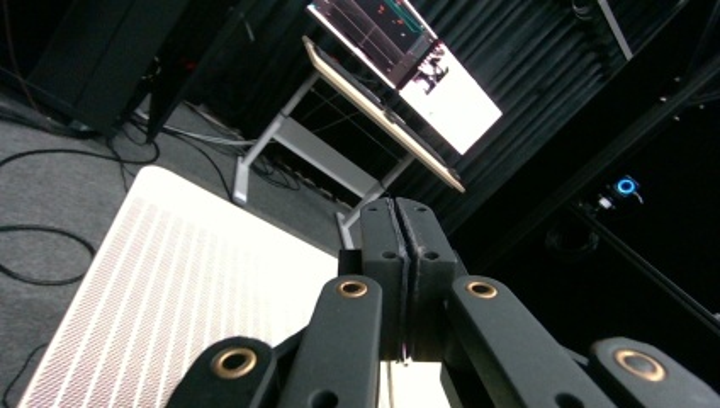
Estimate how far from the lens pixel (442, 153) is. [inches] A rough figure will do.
95
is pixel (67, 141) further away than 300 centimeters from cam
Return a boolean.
false
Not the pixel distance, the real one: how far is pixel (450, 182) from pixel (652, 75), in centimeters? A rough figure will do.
93
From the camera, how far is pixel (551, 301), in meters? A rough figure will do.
1.58
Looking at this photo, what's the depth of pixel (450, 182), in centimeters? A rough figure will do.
191
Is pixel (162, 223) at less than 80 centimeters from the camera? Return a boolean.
true
